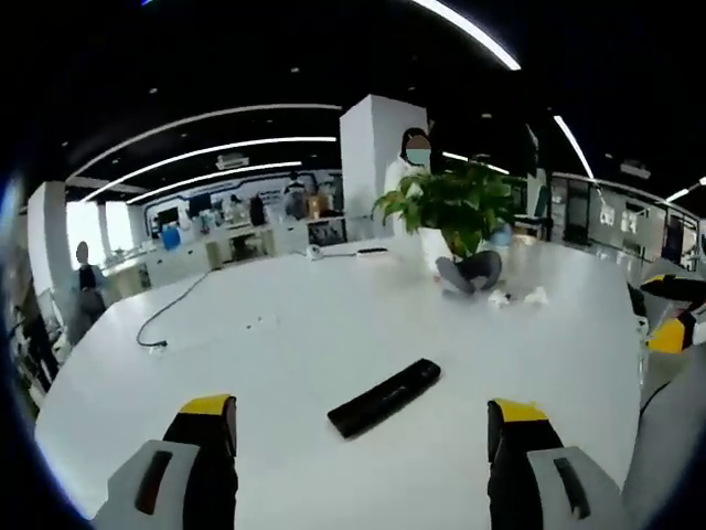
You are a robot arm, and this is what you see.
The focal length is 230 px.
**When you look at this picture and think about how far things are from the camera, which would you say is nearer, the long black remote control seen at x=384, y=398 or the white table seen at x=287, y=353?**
long black remote control

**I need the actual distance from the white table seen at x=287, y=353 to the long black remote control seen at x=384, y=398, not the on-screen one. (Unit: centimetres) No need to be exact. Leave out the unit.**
17

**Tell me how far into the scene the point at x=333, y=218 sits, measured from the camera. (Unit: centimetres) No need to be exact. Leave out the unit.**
273

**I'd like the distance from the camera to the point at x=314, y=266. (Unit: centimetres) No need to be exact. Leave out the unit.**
76

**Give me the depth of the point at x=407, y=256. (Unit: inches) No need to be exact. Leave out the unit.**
31

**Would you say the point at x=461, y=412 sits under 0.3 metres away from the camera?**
Yes

